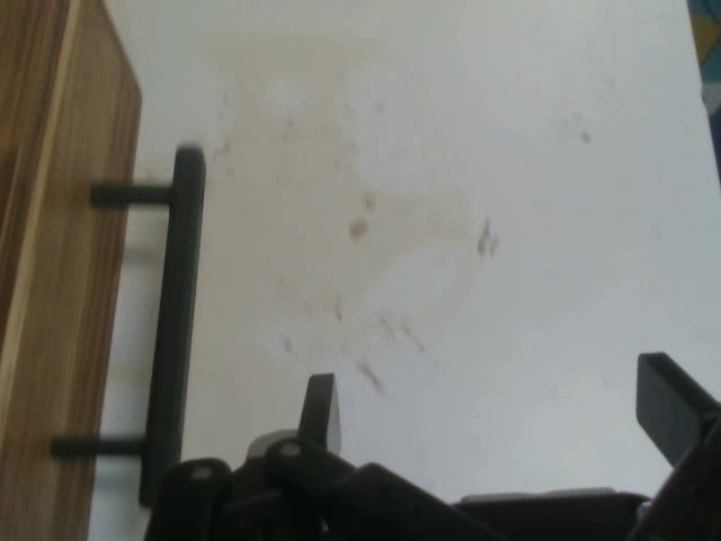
camera range to the point at (666, 112) ... 47 cm
further back: the point at (281, 242) or the point at (71, 363) ... the point at (281, 242)
nearest pick (the point at (300, 496), the point at (642, 211)) ... the point at (300, 496)
camera depth of the point at (219, 109) ... 46 cm
the point at (642, 211) to the point at (300, 496) dist ... 38 cm
measured depth of the point at (291, 313) ... 40 cm
